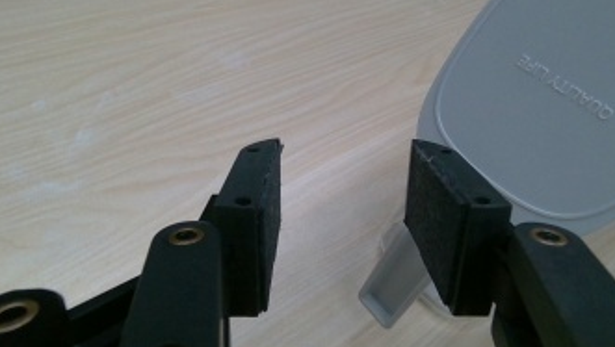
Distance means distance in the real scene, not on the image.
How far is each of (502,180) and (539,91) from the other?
3.6cm

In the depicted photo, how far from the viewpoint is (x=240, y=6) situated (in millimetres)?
405

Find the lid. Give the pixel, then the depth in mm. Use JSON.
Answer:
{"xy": [567, 99], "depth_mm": 141}

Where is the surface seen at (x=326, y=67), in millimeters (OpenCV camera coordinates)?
(17, -94, 357)

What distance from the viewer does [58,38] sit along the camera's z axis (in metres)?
0.333

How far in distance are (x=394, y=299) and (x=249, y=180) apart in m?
0.117

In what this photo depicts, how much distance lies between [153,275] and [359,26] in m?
0.392

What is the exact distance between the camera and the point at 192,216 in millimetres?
242

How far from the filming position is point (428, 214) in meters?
0.095

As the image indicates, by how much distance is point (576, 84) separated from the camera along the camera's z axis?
13.9cm

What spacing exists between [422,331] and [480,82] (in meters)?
0.135

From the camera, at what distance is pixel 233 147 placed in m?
0.282

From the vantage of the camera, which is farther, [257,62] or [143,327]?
[257,62]

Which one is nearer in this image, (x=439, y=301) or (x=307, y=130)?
(x=439, y=301)

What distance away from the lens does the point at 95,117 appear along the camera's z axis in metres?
0.283

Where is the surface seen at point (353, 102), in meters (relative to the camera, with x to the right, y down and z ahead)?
(0.038, -0.058, 0.331)

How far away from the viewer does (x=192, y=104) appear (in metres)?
0.304

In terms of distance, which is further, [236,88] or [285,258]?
[236,88]
